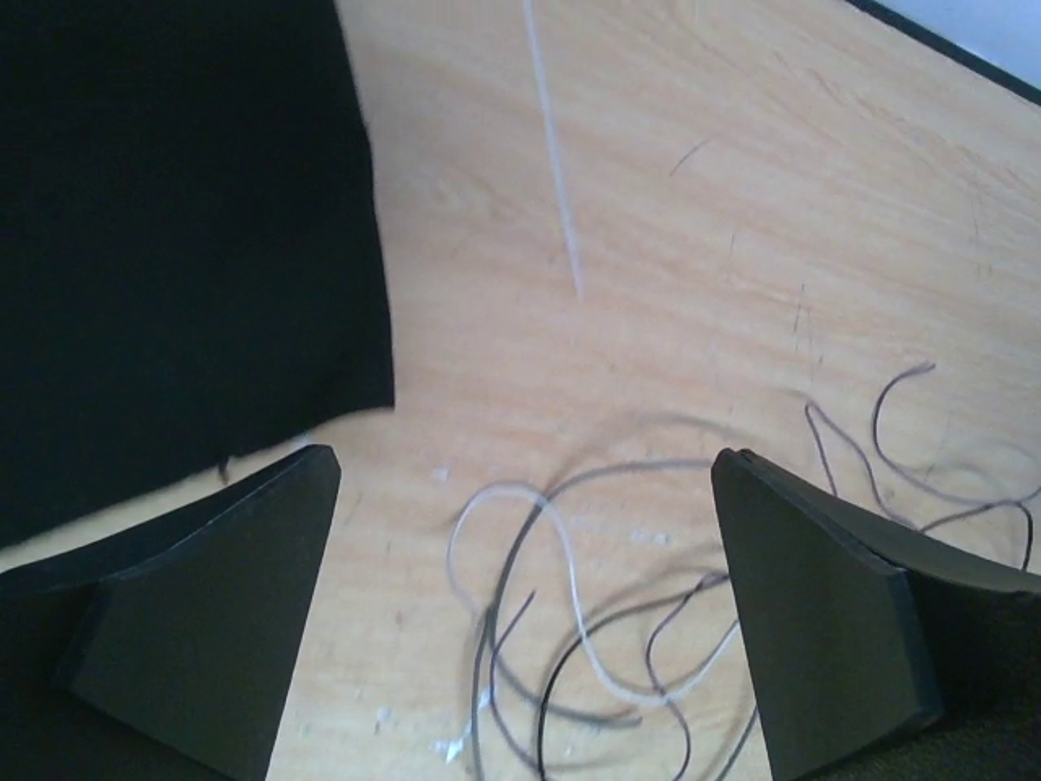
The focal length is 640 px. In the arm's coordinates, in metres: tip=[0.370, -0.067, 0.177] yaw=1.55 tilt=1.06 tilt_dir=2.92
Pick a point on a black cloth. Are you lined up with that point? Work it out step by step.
Black cloth: pixel (192, 293)
Spot straight below the gripper: (389, 475)
Offset right in the image ≈ -0.084 m
Offset up in the image ≈ 0.069 m
Image right, in the arm's axes = (cos(yaw), sin(yaw)) = (cos(1.55), sin(1.55)) = (0.021, 1.000)
Image up, in the arm's axes = (-sin(yaw), cos(yaw)) = (-1.000, 0.021)
Move = offset right × image right + offset up × image up = -0.084 × (0.021, 1.000) + 0.069 × (-1.000, 0.021) = (-0.071, -0.083) m
Goal = tip + move = (0.370, -0.067) + (-0.071, -0.083) = (0.299, -0.150) m
Distance to move = √((-0.071)² + (-0.083)²) = 0.109 m
Lined up (within 0.02 m)? 0.109 ≥ 0.02, so no
